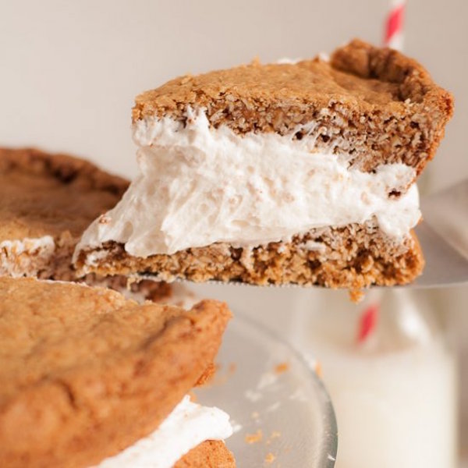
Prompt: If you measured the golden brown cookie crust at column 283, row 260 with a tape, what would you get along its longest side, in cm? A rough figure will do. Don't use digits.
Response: Eleven centimetres

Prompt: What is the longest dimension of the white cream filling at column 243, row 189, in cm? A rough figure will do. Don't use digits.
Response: Ten centimetres

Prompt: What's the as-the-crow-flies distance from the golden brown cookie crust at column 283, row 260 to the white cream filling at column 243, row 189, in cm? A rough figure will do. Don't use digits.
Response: Three centimetres

